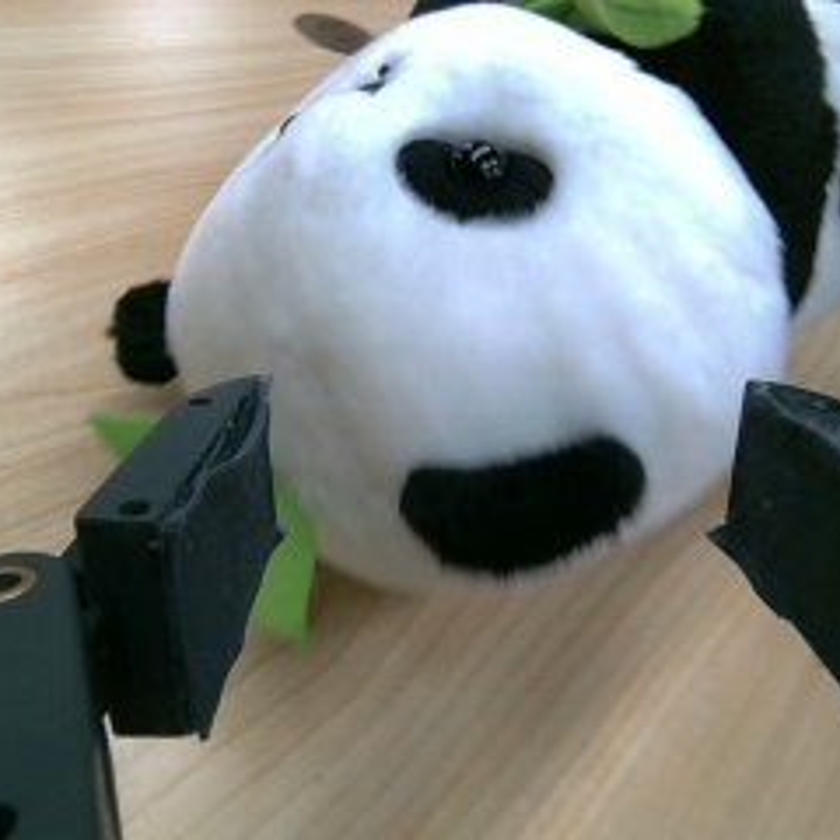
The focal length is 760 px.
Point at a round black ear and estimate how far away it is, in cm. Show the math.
Location: (134, 330)
Opposite edges: (135, 287), (147, 384)
Apparent span = sqrt((147 - 135)^2 + (384 - 287)^2) = 98 px
Real span: about 2.6 cm
Distance = focal length * real span / apparent span = 760 * 2.6 / 98 = 20.2 cm
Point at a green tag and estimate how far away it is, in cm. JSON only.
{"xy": [281, 610], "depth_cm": 16.7}
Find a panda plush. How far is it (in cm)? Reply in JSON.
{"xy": [526, 239], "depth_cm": 13.6}
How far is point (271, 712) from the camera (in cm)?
16.4
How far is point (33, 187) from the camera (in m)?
0.255
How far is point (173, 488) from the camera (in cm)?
7.3
